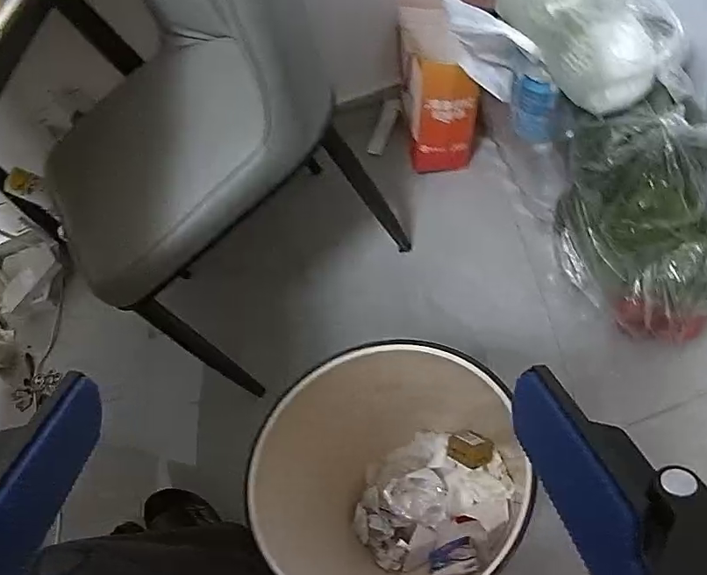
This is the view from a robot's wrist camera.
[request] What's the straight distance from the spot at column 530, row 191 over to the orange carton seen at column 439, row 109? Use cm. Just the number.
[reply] 21.8
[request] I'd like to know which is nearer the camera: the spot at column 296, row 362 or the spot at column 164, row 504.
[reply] spot at column 164, row 504
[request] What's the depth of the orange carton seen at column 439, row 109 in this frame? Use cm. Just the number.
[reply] 91.8
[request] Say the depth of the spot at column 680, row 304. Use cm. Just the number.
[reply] 66.3
